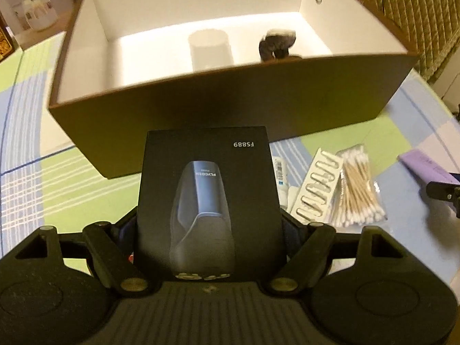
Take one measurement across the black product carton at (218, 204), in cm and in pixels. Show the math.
Physical size ~ 7.5 cm
Endpoints: (137, 208), (278, 202)
Apparent size = sqrt((278 - 137)**2 + (208 - 202)**2) = 141 px
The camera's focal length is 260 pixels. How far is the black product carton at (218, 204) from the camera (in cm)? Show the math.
Depth = focal length * physical size / apparent size = 260 * 7.5 / 141 = 13.8 cm
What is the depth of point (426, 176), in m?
0.229
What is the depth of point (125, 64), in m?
0.334
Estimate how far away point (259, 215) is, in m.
0.126
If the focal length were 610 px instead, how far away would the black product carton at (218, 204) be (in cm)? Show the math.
Depth = focal length * physical size / apparent size = 610 * 7.5 / 141 = 32.4 cm
